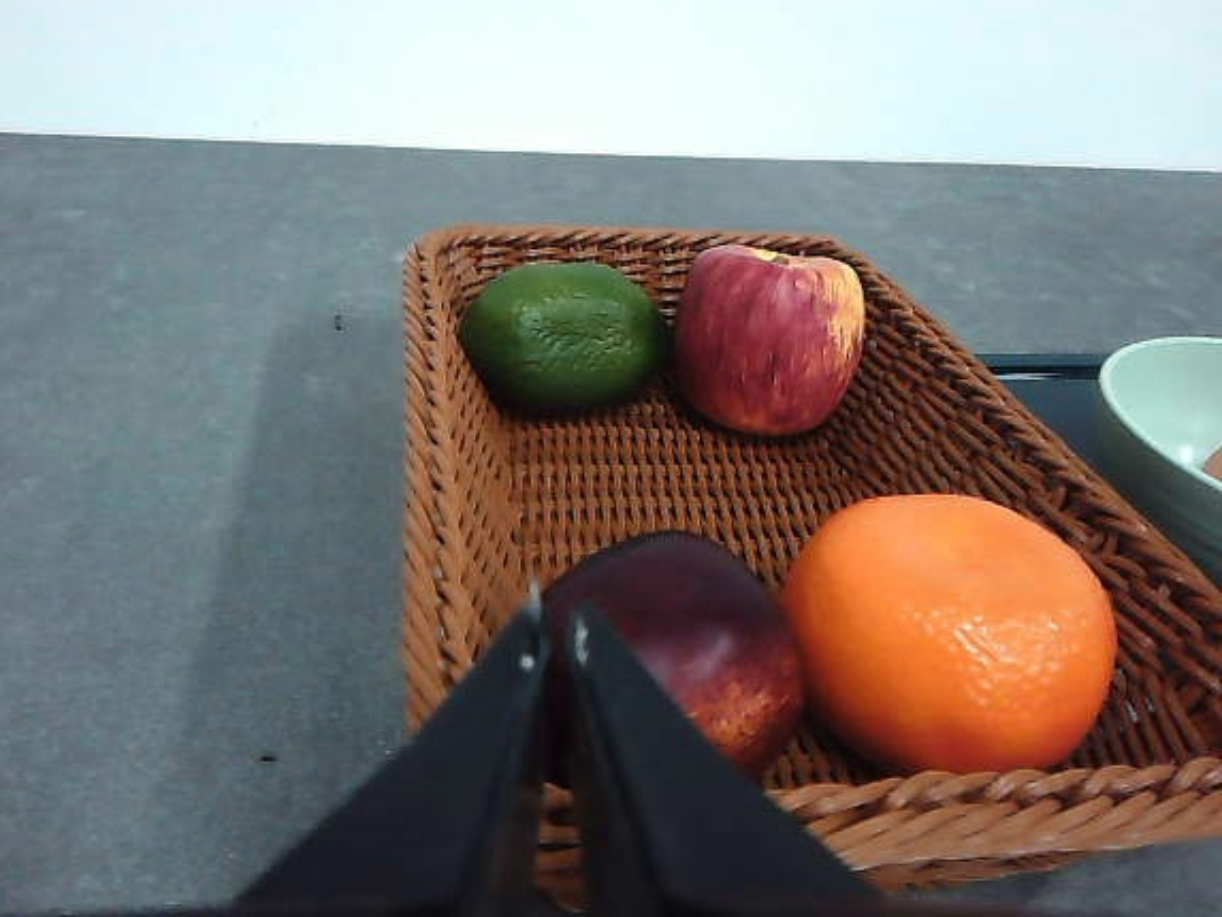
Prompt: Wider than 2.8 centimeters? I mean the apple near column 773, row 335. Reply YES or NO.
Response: YES

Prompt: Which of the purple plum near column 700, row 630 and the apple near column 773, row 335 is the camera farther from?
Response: the apple

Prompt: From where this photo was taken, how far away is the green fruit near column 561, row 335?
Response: 35.5 centimeters

